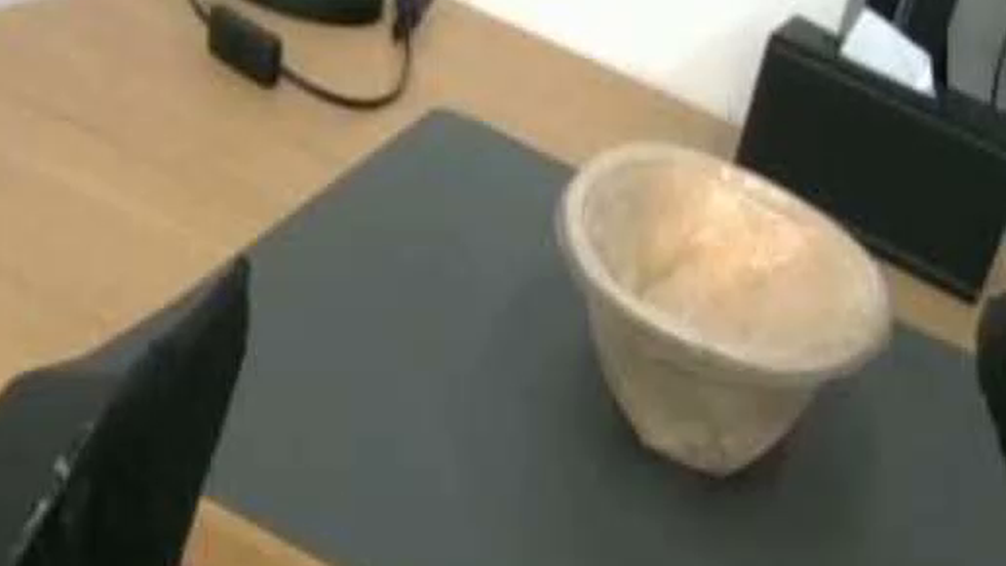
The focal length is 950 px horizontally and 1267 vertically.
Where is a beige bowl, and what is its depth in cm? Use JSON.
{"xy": [730, 297], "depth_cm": 50.0}
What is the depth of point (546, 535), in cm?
37.7
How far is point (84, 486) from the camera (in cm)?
9.1
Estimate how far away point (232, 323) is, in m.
0.13
